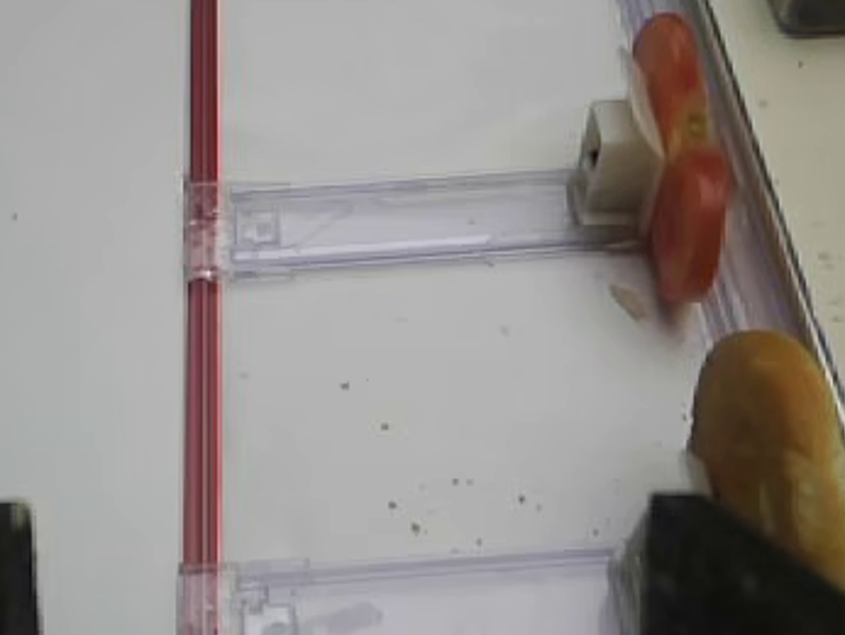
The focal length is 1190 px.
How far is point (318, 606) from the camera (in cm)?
33.5
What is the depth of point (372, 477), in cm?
35.6
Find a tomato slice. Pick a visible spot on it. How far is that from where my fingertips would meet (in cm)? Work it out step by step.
Where the fingertips would meet: pixel (342, 580), depth ≈ 12.1 cm
Tomato slice: pixel (697, 184), depth ≈ 34.3 cm
Ahead = object depth − fingertip depth = 34.3 − 12.1 = 22.2 cm
Right of the fingertips ≈ 10.3 cm
Down from the fingertips ≈ -6.2 cm
Total distance = √(ahead² + right² + down²) = √(22.2² + 10.3² + (-6.2)²) = 25.2 cm
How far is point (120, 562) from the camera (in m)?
0.34
